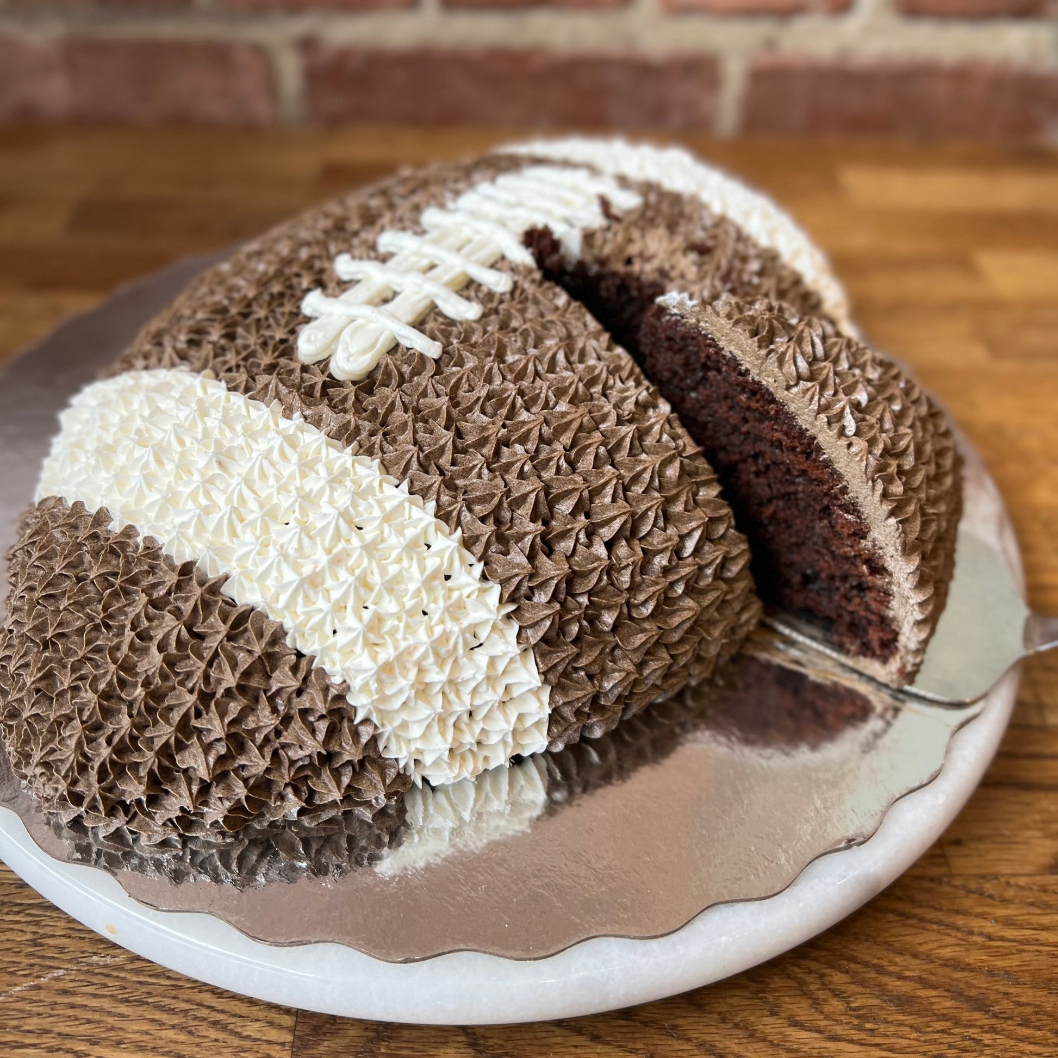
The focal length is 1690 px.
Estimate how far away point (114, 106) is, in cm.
82.0
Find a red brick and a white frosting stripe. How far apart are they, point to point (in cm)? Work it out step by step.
Red brick: pixel (508, 87), depth ≈ 81.3 cm
White frosting stripe: pixel (312, 561), depth ≈ 44.0 cm
Offset across the image ≈ 22.6 cm
Depth offset = 81.3 - 44.0 = 37.3 cm
Total distance = sqrt(offset across the image^2 + depth offset^2) = sqrt(22.6^2 + 37.3^2) = 43.6 cm
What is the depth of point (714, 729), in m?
0.48
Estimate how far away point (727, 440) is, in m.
0.50
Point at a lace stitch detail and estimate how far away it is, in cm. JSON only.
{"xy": [450, 263], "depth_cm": 49.4}
